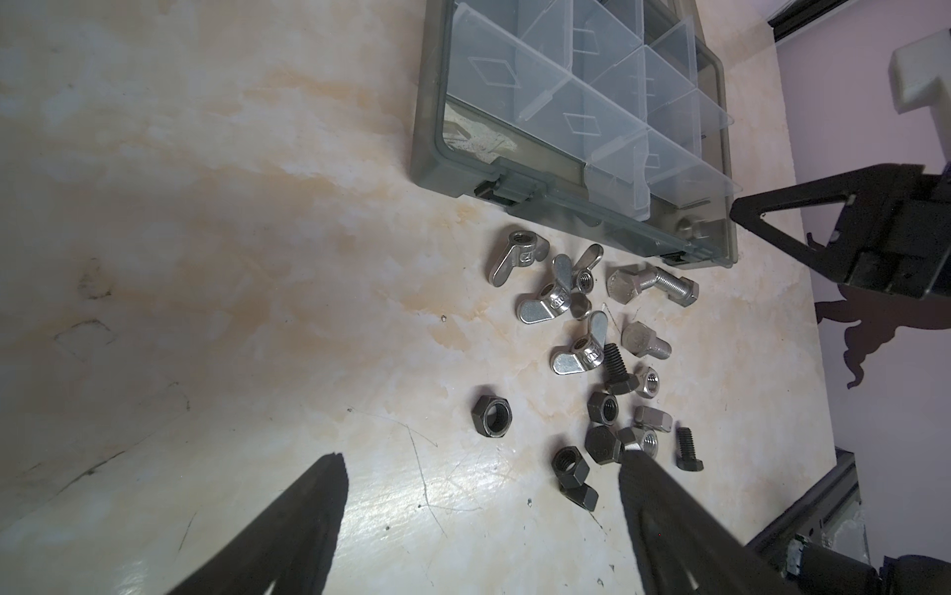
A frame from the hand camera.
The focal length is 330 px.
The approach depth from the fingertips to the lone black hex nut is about 8.1 centimeters.
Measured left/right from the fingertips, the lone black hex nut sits 0.8 centimeters to the right.
